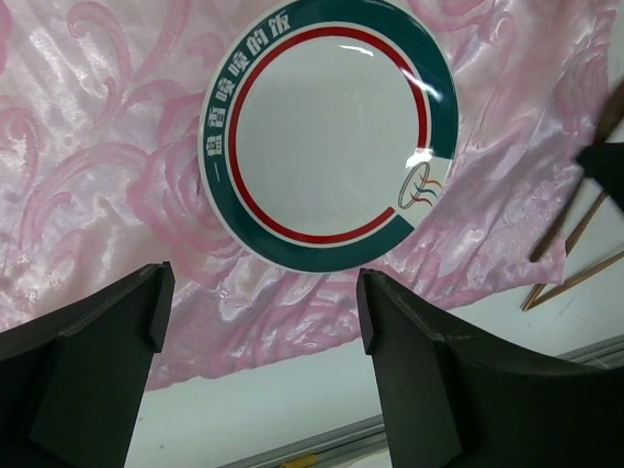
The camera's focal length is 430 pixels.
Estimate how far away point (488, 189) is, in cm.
37.6
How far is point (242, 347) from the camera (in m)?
0.355
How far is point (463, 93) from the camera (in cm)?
33.3
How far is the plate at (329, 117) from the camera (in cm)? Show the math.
Actual size ≈ 19.5 cm
Edges: (265, 259), (393, 4)
Apparent size = sqrt((393 - 265)^2 + (259 - 4)^2) = 285 px
Distance from the camera = focal length * actual size / apparent size = 430 * 19.5 / 285 = 29.4 cm
